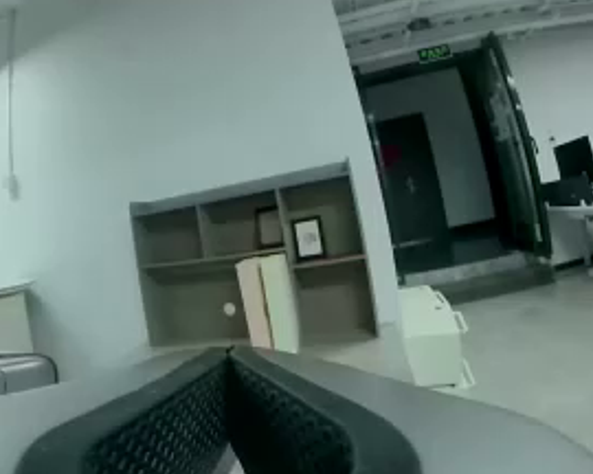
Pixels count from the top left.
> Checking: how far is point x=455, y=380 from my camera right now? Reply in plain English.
1.46 meters or so.
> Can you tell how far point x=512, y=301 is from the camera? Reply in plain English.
2.87 meters from the camera.
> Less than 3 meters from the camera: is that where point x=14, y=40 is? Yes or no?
Yes.
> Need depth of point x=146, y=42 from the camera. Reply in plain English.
I'd estimate 1.27 meters.
